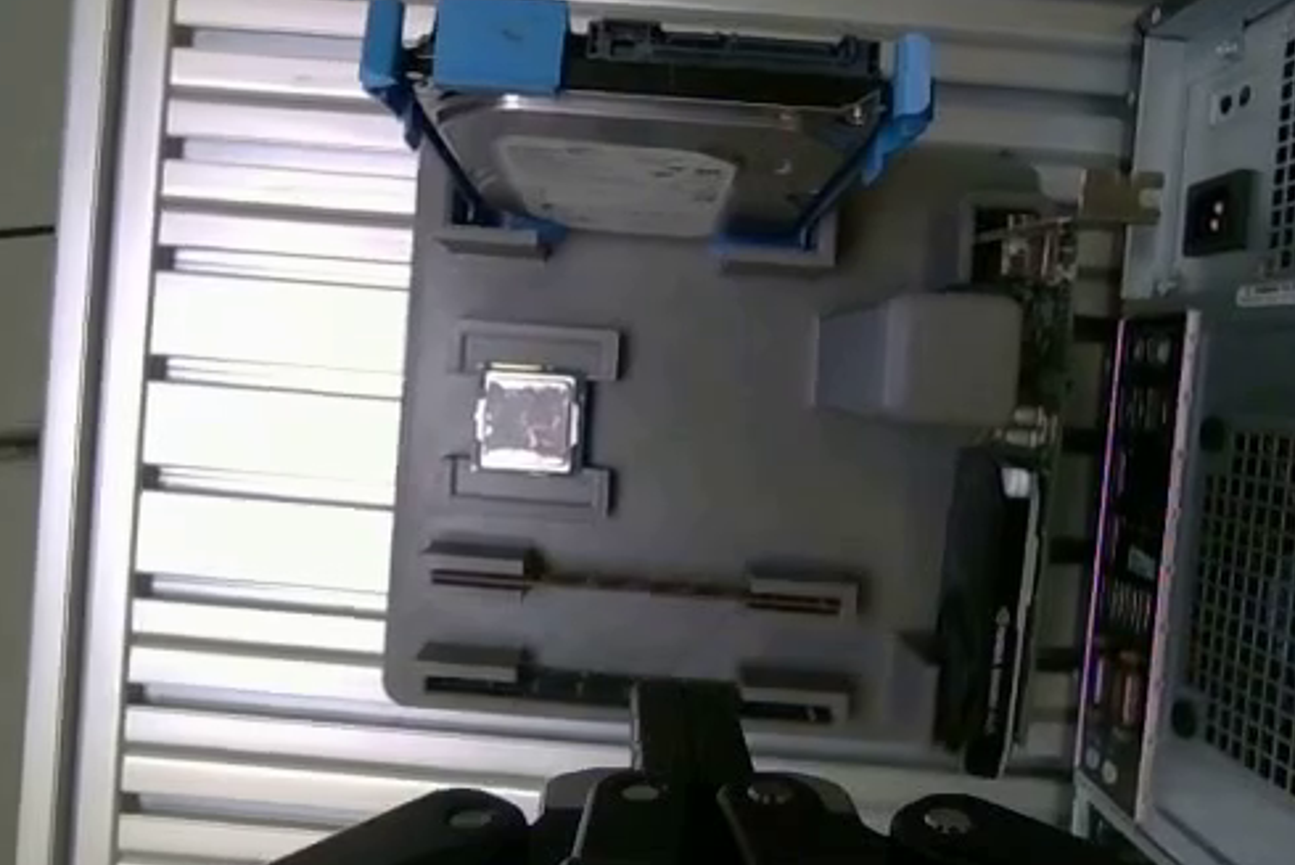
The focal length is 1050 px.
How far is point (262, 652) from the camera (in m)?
0.37
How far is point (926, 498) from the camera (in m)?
0.36
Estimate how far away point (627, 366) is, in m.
0.36
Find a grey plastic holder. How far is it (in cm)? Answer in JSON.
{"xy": [685, 435], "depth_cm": 35.9}
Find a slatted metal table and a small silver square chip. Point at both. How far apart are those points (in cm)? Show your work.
Slatted metal table: pixel (268, 358), depth ≈ 36.9 cm
Small silver square chip: pixel (529, 421), depth ≈ 34.9 cm
Difference across the image ≈ 9.7 cm
Depth difference = 36.9 − 34.9 = 2.0 cm
Distance = √(difference across the image² + depth difference²) = √(9.7² + 2.0²) = 9.9 cm
